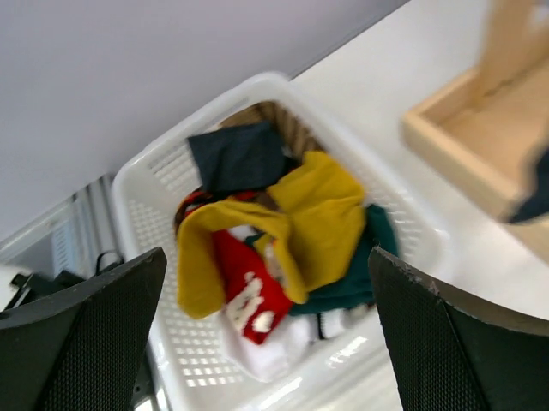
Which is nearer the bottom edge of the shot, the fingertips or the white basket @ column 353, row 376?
The white basket @ column 353, row 376 is closer to the bottom edge than the fingertips.
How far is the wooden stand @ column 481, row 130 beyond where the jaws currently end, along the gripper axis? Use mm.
251 millimeters from the fingertips.
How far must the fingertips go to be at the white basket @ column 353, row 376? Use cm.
About 24.0 centimeters from the white basket @ column 353, row 376.
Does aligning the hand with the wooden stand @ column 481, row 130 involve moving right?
yes
